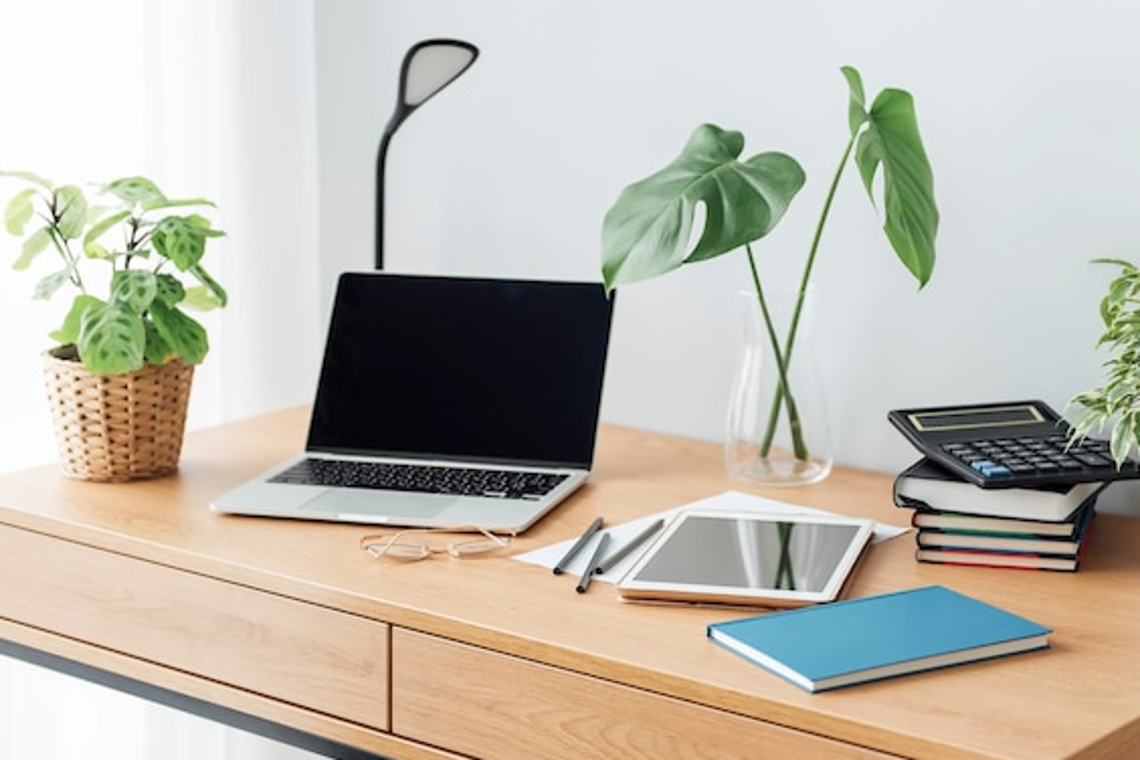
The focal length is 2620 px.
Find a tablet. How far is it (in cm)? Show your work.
Pixel: (748, 558)
Edges: (629, 571), (864, 548)
Size in the image = sqrt((864 - 629)**2 + (571 - 548)**2) = 236 px
Physical size ~ 18.1 cm
Depth = focal length * physical size / size in the image = 2620 * 18.1 / 236 = 200.9 cm
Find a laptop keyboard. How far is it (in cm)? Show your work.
Pixel: (419, 478)
Edges: (269, 480), (564, 478)
Size in the image = sqrt((564 - 269)**2 + (480 - 478)**2) = 295 px
Physical size ~ 25.5 cm
Depth = focal length * physical size / size in the image = 2620 * 25.5 / 295 = 226.5 cm
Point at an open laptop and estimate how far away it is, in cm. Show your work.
Pixel: (447, 403)
Edges: (213, 504), (609, 334)
Size in the image = sqrt((609 - 213)**2 + (504 - 334)**2) = 431 px
Physical size ~ 38.3 cm
Depth = focal length * physical size / size in the image = 2620 * 38.3 / 431 = 232.8 cm
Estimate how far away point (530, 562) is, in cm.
205.5
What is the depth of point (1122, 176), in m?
2.158
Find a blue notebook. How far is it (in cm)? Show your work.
Pixel: (878, 635)
Edges: (708, 635), (1043, 627)
Size in the image = sqrt((1043 - 708)**2 + (635 - 627)**2) = 335 px
Physical size ~ 23.6 cm
Depth = focal length * physical size / size in the image = 2620 * 23.6 / 335 = 184.6 cm
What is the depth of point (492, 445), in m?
2.322
